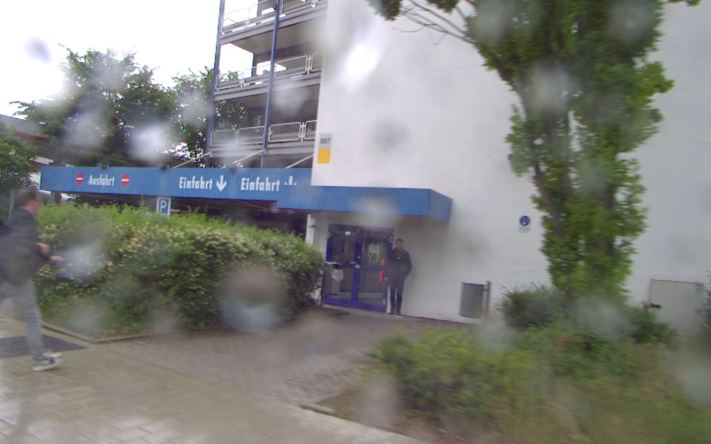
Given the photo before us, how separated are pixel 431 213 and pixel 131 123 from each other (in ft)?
62.9

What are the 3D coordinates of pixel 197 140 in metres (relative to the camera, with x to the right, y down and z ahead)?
(-8.89, -4.37, 30.10)

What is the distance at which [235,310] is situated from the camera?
9024 mm

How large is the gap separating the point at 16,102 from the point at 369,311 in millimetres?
20207

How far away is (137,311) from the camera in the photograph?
7236mm

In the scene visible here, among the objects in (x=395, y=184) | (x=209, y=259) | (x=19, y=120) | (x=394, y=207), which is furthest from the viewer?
(x=19, y=120)

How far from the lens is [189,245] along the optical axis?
767 centimetres

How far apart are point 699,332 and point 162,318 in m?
9.77

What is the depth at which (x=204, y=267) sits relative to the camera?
7943 millimetres

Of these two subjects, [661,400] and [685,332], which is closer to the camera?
[661,400]

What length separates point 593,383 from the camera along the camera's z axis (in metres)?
5.32

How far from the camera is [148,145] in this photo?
26.7m

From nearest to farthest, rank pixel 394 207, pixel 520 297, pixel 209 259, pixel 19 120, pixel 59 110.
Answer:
pixel 209 259 → pixel 520 297 → pixel 394 207 → pixel 59 110 → pixel 19 120

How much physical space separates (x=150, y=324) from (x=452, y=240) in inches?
312

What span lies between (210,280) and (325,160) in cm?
766

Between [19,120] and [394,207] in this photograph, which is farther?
[19,120]

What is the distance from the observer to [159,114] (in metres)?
28.3

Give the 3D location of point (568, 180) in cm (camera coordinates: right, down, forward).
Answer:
(252, -46, 655)

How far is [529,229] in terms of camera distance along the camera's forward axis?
12424 millimetres

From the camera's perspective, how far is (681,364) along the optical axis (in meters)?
6.71

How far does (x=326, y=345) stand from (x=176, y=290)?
7.63ft

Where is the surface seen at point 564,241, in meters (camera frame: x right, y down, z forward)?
(2.51, 0.23, 6.57)

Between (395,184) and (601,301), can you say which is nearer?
(601,301)
